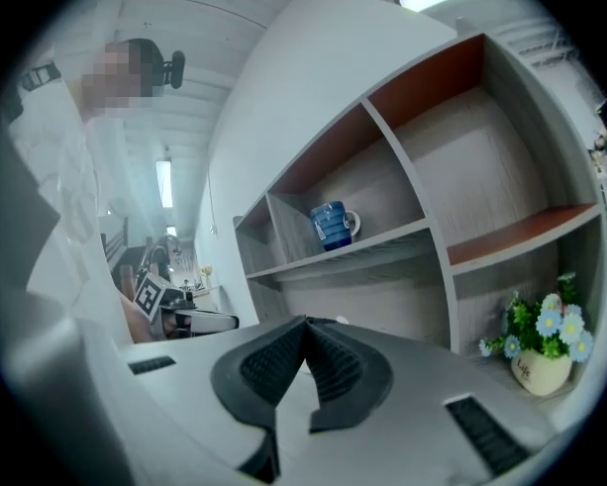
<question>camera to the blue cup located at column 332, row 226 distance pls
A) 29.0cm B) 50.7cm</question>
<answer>A)</answer>
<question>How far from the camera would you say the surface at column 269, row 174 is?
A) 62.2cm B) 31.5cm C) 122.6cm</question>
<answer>A)</answer>
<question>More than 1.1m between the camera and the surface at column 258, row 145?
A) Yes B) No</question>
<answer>B)</answer>
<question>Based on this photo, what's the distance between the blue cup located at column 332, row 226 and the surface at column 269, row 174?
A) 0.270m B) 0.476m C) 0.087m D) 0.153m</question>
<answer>B)</answer>
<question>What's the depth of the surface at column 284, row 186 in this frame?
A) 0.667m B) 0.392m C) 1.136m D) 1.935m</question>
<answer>B)</answer>
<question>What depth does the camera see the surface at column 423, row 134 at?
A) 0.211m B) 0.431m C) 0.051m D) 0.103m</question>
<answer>A)</answer>
